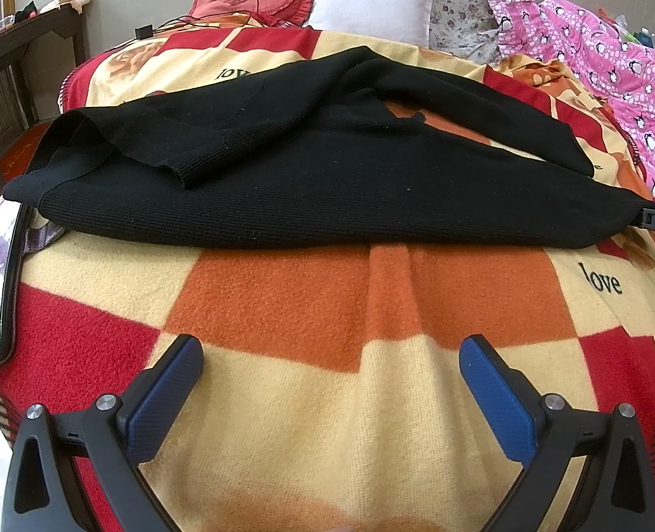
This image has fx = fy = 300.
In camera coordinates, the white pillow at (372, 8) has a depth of 58.5 cm.
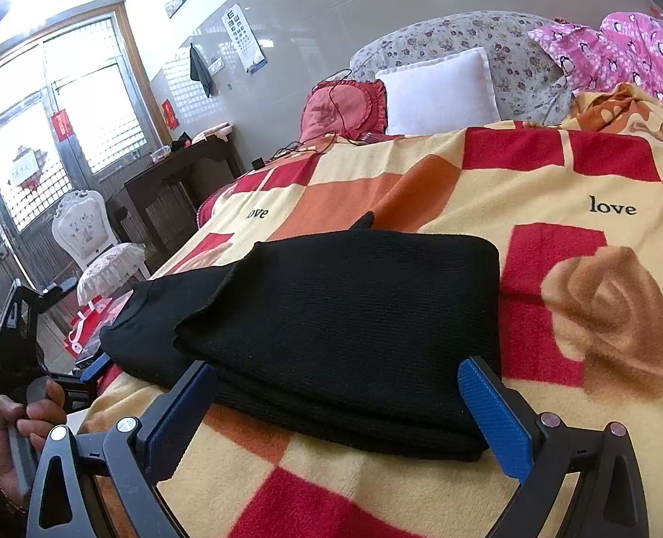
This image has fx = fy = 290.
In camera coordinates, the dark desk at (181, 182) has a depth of 219.4 cm.
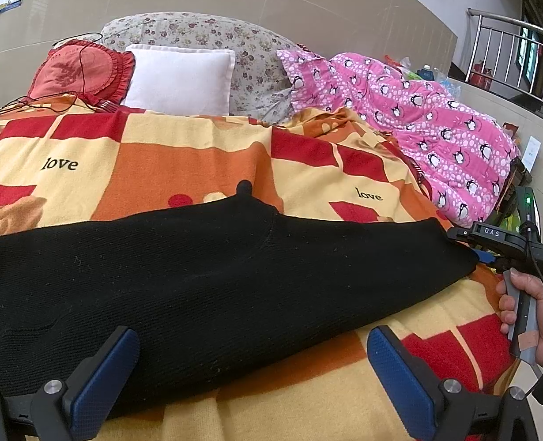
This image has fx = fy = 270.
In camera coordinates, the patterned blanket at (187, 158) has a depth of 33.0 cm.
